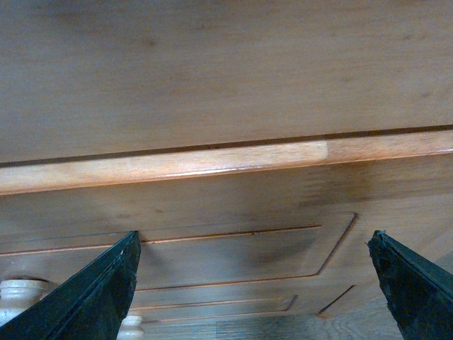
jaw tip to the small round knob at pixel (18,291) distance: 10.6 centimetres
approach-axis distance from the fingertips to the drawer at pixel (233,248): 0.7 centimetres
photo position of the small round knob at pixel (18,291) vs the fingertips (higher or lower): lower
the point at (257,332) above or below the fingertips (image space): below
